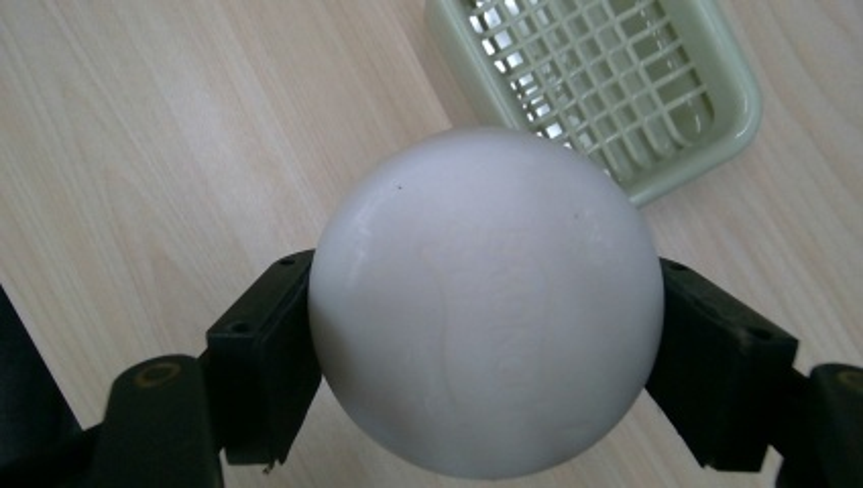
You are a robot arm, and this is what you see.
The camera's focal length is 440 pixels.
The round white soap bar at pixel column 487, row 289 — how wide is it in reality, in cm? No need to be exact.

6 cm

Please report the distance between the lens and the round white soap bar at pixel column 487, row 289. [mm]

70 mm

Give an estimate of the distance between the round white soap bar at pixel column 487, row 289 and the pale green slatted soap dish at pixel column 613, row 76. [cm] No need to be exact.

14 cm

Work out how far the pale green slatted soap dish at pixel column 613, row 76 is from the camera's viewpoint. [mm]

174 mm

